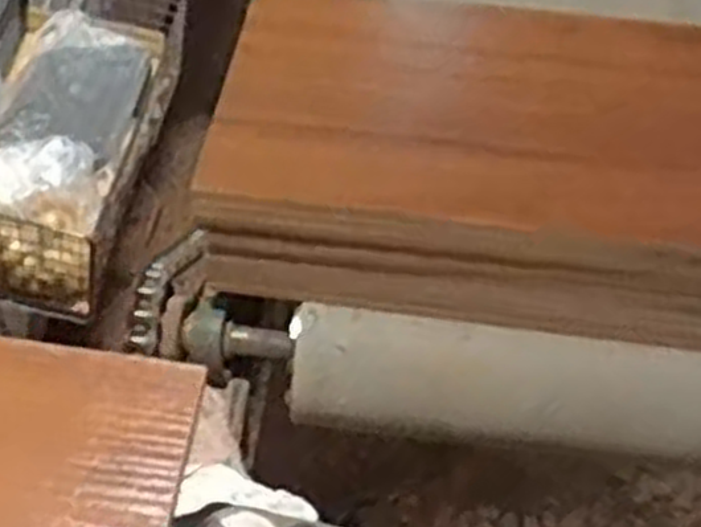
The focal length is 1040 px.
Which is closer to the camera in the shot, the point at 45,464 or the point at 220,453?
the point at 45,464

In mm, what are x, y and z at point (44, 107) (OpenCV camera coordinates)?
(-213, -108, 716)

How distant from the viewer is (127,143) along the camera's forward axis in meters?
0.71

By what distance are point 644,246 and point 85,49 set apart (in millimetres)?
425

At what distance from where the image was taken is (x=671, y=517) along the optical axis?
1485 mm

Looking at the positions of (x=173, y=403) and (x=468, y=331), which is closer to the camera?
(x=173, y=403)

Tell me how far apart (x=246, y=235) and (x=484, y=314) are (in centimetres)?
18.0

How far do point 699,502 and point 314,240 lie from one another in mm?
980

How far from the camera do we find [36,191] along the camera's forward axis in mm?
648

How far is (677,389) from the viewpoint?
753 millimetres

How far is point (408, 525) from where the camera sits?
137.1 cm

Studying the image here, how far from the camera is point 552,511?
146.8cm

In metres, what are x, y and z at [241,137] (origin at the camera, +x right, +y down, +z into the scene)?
(-0.077, -0.089, 0.729)

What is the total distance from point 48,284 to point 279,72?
24.2 cm

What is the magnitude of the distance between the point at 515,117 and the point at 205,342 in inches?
11.13

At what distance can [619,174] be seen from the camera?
748 mm

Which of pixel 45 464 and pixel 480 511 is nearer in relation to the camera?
pixel 45 464

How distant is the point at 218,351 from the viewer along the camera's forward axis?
782 mm

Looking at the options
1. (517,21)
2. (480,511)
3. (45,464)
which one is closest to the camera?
(45,464)

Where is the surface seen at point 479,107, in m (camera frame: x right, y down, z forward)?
(0.094, -0.114, 0.770)

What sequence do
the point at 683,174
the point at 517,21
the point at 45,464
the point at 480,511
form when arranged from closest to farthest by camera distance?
1. the point at 45,464
2. the point at 683,174
3. the point at 517,21
4. the point at 480,511

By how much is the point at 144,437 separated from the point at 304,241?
12.83 inches

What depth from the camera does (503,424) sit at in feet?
2.51
